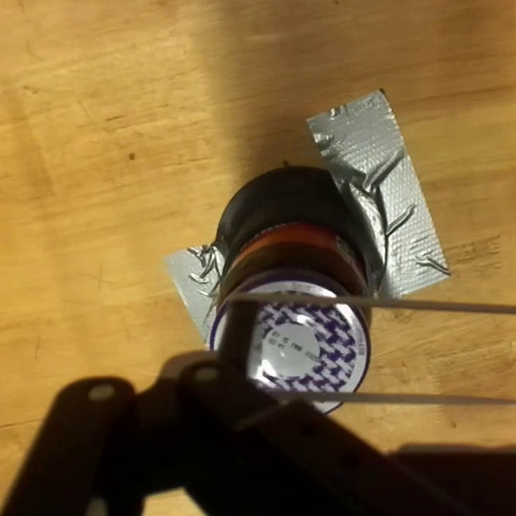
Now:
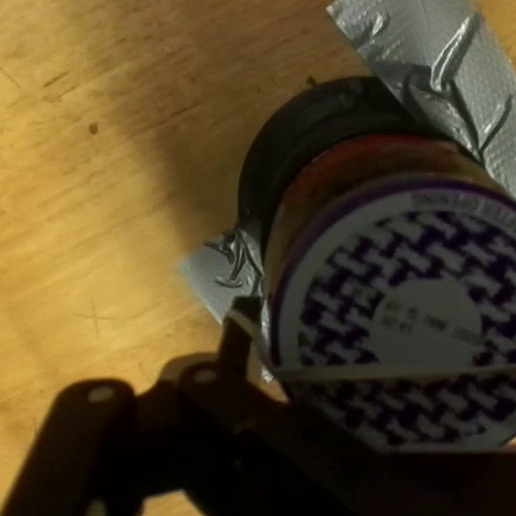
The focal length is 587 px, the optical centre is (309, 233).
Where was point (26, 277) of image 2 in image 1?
[59, 241]
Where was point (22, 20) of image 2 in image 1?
[102, 75]
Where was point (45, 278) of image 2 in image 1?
[71, 245]
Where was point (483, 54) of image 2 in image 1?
[402, 175]
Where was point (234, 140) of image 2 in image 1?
[224, 187]
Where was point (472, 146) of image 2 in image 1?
[382, 231]
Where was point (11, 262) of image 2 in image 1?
[51, 229]
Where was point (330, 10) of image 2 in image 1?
[308, 121]
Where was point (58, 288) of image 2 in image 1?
[79, 254]
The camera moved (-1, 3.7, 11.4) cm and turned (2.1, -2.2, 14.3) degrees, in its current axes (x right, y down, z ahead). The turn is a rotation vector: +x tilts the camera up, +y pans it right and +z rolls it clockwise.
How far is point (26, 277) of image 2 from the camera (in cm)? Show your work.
Same point in image 1: (59, 241)
Lens distortion: small
Corrected for the turn = (59, 241) rotated by (-2.1, 2.2, -14.3) degrees = (96, 320)
Parallax in x = 96 - 26 = 70 px
Pixels from centre = 96 - 309 = -213 px
Depth = (focal length * move right - pixels from centre * move ahead) / parallax = (587 * (-1) - (-213) * 11.4) / 70 = (-587 - (-2428.2)) / 70 = 1841.2 / 70 = 26.3 cm
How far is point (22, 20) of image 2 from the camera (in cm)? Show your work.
Same point in image 1: (102, 75)
Lens distortion: small
Corrected for the turn = (102, 75) rotated by (-2.1, 2.2, -14.3) degrees = (99, 151)
Parallax in y = 151 - 20 = 131 px
Pixels from centre = 151 - 233 = -82 px
Depth = (focal length * move down - pixels from centre * move ahead) / parallax = (587 * 3.7 - (-82) * 11.4) / 131 = (2171.9 - (-934.8)) / 131 = 3106.7 / 131 = 23.7 cm
